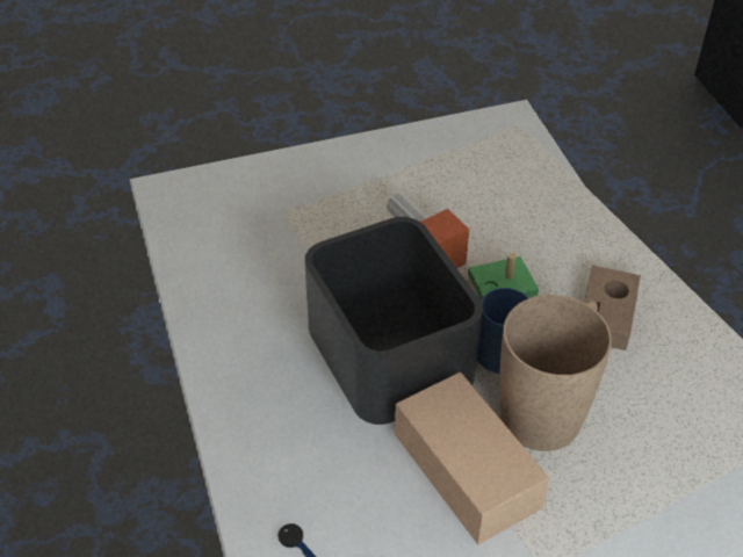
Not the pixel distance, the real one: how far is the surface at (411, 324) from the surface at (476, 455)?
20 cm.

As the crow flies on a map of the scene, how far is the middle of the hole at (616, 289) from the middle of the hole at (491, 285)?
13 cm.

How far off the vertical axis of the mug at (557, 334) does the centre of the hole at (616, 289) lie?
17 cm.

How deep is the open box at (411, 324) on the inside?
10 cm.

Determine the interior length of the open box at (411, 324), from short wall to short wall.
15 cm.

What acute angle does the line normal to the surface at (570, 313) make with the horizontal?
1 degree.

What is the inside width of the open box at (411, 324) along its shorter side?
12 cm.

